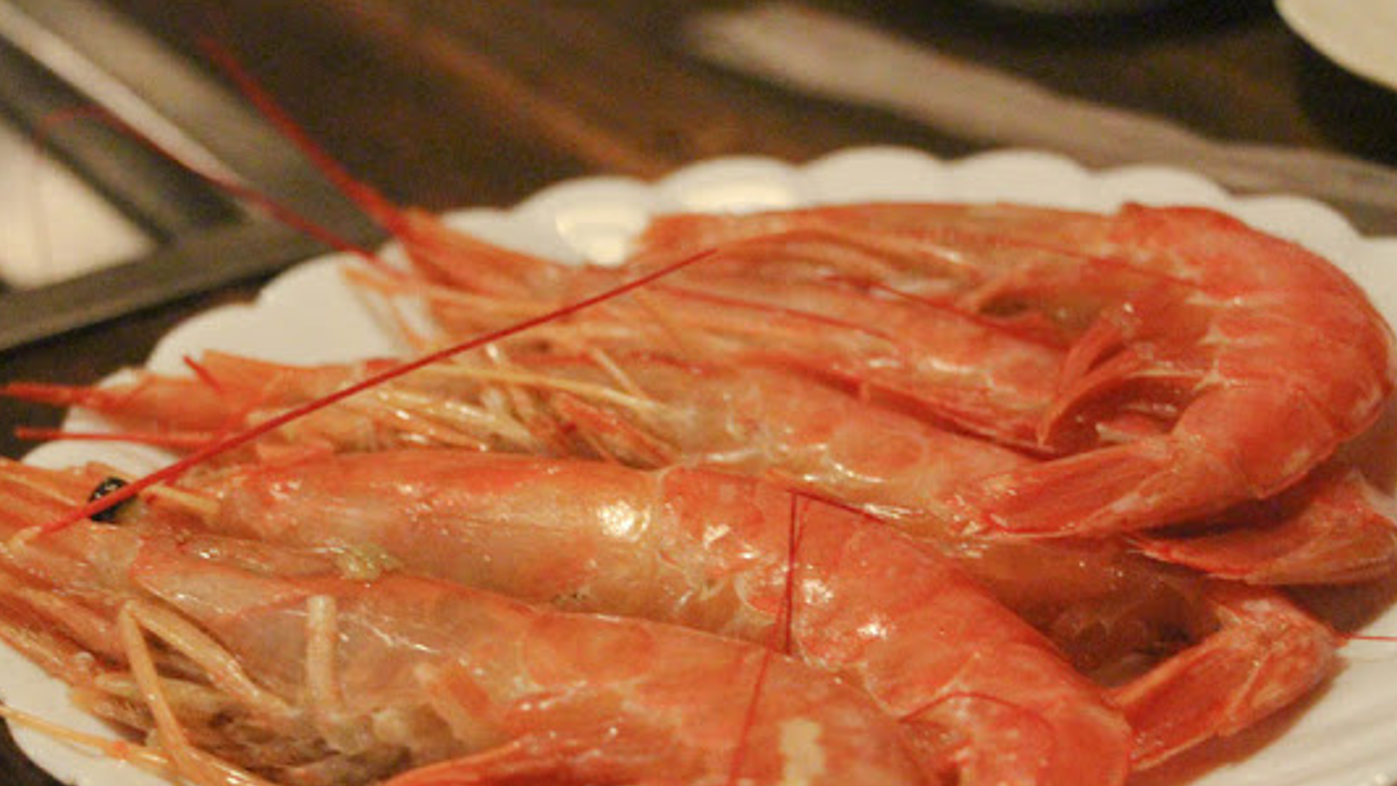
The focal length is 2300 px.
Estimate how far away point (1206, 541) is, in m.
0.30
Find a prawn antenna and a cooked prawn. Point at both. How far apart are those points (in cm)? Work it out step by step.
Prawn antenna: at (349, 391), depth ≈ 29.9 cm
Cooked prawn: at (444, 711), depth ≈ 28.0 cm
Gap across the image ≈ 4.2 cm
Depth gap = 29.9 − 28.0 = 1.9 cm
Distance = √(gap across the image² + depth gap²) = √(4.2² + 1.9²) = 4.6 cm
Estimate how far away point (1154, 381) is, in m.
0.32
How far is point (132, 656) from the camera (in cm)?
29.0
